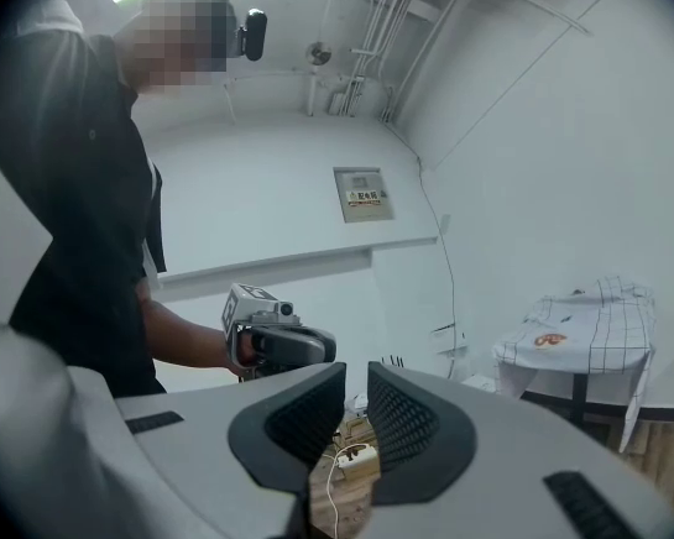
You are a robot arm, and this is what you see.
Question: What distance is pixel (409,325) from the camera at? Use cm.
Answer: About 140.1 cm

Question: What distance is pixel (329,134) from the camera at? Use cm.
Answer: About 162.4 cm

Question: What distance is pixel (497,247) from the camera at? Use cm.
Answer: About 107.0 cm

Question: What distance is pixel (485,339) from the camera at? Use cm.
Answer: About 123.4 cm

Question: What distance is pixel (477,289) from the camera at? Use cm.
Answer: About 128.7 cm

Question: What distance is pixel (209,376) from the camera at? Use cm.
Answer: About 118.6 cm

